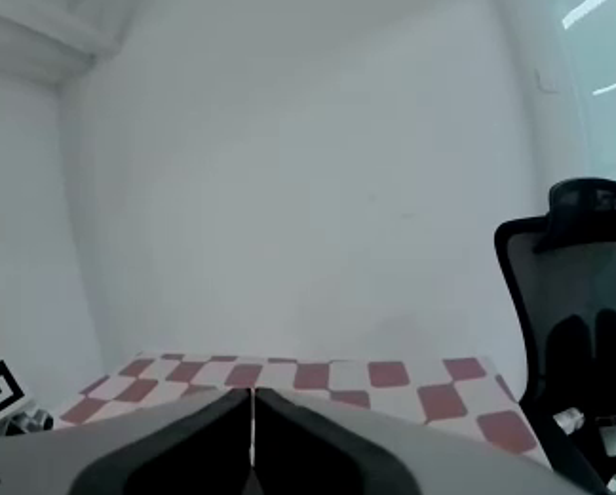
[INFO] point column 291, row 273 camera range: 1.129 m.
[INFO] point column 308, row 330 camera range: 1.156 m.
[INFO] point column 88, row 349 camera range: 1.317 m.
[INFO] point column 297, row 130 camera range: 1.038 m.
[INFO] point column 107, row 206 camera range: 1.231 m.
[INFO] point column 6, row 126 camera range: 0.892 m.
